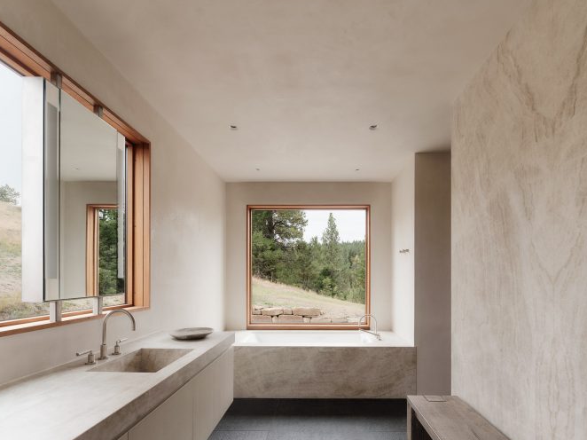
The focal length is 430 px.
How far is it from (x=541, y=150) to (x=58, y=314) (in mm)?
2255

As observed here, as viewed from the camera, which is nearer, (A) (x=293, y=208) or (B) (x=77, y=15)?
(B) (x=77, y=15)

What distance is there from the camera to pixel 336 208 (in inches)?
229

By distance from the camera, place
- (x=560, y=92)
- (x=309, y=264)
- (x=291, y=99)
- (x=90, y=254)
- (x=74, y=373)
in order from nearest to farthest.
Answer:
(x=560, y=92)
(x=74, y=373)
(x=90, y=254)
(x=291, y=99)
(x=309, y=264)

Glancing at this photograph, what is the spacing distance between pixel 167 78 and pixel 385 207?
363cm

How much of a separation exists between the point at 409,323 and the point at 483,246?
2360mm

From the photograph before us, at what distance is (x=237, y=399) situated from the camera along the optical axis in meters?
4.40

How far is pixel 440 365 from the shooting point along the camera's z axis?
424 centimetres

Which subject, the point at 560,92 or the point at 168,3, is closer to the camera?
the point at 560,92

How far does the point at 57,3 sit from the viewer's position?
1.99 m

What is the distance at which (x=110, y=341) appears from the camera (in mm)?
2503

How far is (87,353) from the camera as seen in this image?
2.22m

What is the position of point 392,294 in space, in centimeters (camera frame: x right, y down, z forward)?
(129, 96, 552)

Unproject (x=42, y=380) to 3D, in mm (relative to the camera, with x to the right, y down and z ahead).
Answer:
(-1034, 662, 1812)

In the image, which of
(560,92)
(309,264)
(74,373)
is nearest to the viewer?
(560,92)

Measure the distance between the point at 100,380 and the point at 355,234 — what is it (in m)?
4.28

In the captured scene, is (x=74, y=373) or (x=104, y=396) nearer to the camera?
(x=104, y=396)

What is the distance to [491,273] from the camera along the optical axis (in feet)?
7.31

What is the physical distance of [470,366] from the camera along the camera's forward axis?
8.30ft

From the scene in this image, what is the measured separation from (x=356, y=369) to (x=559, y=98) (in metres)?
3.42

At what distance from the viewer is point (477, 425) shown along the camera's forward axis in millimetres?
2188

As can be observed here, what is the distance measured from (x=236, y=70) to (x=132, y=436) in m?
1.97

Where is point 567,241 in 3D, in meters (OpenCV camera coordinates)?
(1.01, 0.08, 1.54)
